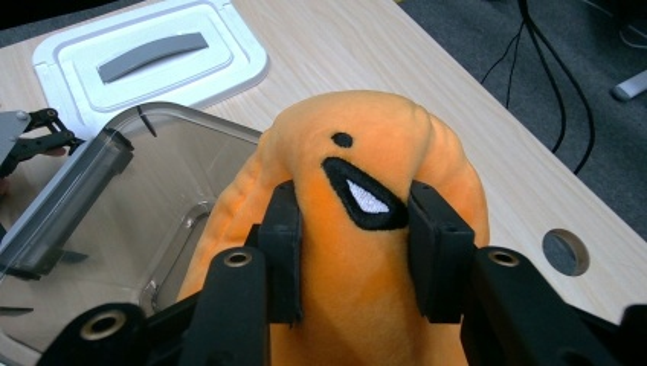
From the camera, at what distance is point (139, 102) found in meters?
0.37

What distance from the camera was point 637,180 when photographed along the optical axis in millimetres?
1164

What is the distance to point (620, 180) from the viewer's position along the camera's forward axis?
45.57 inches

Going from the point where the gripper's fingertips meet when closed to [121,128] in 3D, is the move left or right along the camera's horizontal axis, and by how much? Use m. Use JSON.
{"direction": "left", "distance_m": 0.144}

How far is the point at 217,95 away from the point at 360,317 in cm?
35.2

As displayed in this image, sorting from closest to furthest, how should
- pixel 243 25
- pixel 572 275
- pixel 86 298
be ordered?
pixel 86 298
pixel 572 275
pixel 243 25

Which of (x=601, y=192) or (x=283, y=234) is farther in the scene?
(x=601, y=192)

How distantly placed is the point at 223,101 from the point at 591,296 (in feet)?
1.43

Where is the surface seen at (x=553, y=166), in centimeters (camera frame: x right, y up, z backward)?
(27.0, 1.8, -38.6)

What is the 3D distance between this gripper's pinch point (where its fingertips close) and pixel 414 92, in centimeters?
34.3

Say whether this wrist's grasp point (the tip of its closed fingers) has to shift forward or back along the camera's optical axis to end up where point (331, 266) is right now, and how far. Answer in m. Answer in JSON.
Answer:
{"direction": "back", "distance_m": 0.030}

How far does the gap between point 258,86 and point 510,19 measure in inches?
60.36

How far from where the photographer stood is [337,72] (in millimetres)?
418

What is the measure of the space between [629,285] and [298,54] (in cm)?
44.3

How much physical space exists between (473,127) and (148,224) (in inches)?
14.81

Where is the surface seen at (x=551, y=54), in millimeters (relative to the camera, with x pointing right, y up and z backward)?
(971, 546, -1397)

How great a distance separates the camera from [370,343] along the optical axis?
8.2 centimetres

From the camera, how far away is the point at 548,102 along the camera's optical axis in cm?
128.2

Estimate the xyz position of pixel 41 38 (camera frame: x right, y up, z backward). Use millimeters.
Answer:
(-339, 174, -398)

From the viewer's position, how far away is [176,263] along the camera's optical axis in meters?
0.31

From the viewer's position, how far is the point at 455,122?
0.40m

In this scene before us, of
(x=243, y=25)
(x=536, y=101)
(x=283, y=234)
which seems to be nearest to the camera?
(x=283, y=234)

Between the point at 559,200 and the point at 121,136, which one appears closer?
the point at 121,136

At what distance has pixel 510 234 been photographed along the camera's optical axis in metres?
0.34

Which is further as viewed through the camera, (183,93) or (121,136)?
(183,93)

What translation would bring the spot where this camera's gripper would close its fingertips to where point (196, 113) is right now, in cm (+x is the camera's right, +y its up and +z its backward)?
(-9.5, 5.4, -11.3)

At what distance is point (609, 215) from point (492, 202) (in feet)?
0.45
